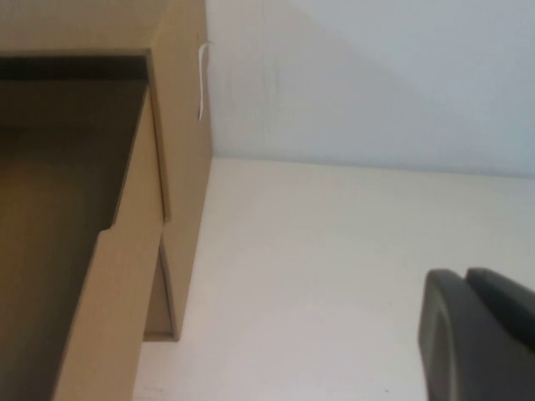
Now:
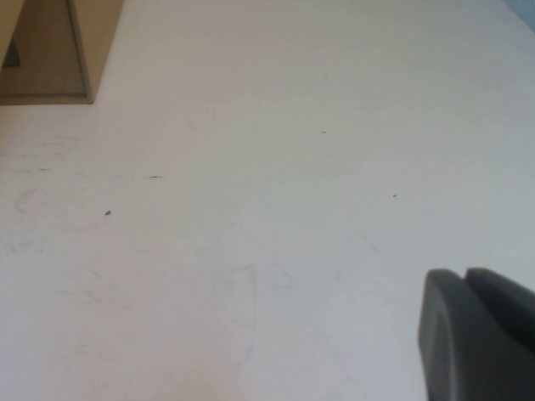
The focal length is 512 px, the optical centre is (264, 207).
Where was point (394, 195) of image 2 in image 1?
out of view
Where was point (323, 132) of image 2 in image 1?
[394, 392]
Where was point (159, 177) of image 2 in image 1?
out of view
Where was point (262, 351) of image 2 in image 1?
out of view
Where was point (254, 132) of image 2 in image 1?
[328, 390]
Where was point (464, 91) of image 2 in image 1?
hidden
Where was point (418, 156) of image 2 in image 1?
out of view
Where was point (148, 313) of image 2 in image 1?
out of view
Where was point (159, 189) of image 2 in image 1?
out of view
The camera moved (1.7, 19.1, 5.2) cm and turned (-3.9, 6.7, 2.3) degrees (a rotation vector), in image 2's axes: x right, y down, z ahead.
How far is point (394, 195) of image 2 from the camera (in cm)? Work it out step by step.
In image 1: out of view, so can't triangulate
Estimated depth: about 36.8 cm
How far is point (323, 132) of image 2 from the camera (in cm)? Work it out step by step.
In image 1: (394, 392)
Lens distortion: small
Without the rotation = (394, 392) rotated by (3.9, -6.7, -2.3) degrees = (336, 346)
Parallax in y = 346 - 132 = 214 px
Pixels from centre = 346 - 207 = 139 px
Depth = (focal length * move down - pixels from centre * move ahead) / parallax = (512 * 19.1 - 139 * 5.2) / 214 = (9779.2 - 722.8) / 214 = 9056.4 / 214 = 42.3 cm
